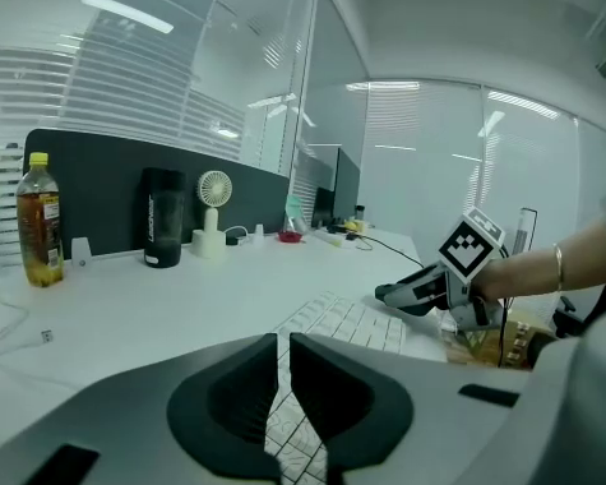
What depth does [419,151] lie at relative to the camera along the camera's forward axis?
1.640m

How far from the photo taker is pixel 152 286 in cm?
25.5

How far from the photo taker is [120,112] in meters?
0.266

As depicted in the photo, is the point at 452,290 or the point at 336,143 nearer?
the point at 452,290

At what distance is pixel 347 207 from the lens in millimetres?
1279

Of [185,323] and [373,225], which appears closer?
[185,323]

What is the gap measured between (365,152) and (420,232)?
0.961 m

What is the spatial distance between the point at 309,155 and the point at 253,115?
1.340 feet

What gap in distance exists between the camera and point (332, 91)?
106.3 cm

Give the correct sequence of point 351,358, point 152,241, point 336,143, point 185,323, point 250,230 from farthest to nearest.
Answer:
point 336,143 > point 250,230 > point 152,241 > point 185,323 > point 351,358

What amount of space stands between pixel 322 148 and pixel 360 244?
0.603 metres

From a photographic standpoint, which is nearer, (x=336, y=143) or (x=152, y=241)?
(x=152, y=241)

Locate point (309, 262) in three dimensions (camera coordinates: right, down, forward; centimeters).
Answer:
(1.8, 5.6, 54.8)

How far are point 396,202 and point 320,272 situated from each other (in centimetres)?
163.2

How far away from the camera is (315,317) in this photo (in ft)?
0.849

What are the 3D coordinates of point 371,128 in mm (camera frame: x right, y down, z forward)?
(734, -1177, 1801)

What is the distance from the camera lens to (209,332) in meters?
0.202

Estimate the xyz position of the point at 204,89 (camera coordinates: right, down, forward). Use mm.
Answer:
(-275, -450, 430)

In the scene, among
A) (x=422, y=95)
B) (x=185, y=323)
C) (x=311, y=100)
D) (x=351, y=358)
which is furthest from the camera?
(x=422, y=95)

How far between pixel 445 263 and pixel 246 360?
0.275 metres

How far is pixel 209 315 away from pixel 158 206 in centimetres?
22.6

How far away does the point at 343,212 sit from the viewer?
121.3 cm

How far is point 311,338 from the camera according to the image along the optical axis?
0.097 m
